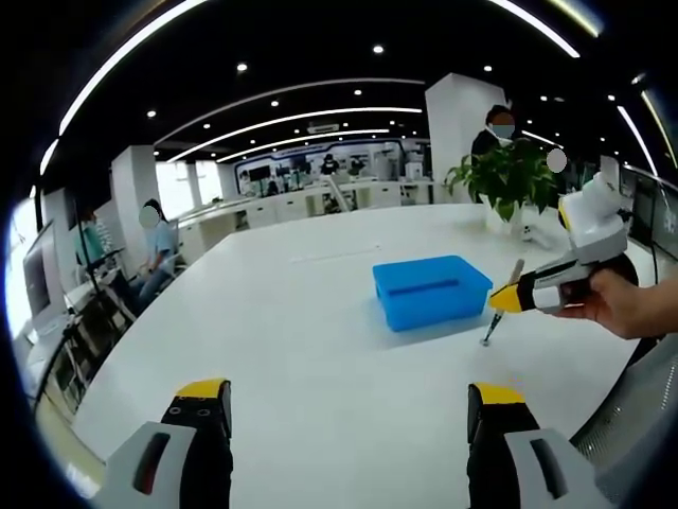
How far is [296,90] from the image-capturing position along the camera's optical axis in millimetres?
2680

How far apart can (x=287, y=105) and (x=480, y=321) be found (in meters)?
4.57

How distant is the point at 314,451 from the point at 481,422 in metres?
0.17

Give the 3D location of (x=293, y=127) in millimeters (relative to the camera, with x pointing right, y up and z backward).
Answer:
(-1274, 3348, -4218)

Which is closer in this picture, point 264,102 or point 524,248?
point 524,248

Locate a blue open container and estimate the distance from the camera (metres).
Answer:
[431,288], 0.386 metres

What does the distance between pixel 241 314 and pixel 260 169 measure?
16.869ft

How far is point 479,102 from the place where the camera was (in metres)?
1.69

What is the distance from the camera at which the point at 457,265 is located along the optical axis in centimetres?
38.1

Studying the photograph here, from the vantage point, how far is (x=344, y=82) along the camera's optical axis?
2558 mm

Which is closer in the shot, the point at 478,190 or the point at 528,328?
the point at 528,328

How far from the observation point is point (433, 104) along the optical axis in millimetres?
2544

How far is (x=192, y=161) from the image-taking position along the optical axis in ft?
13.21

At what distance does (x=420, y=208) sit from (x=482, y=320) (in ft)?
2.84

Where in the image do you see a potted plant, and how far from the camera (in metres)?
[510,179], 0.473 metres

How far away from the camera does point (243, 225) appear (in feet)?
11.34

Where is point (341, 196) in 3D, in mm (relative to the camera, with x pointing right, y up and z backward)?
(-46, 450, -1250)

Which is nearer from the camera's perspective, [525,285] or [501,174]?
[525,285]

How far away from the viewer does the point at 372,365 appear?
10.12 inches
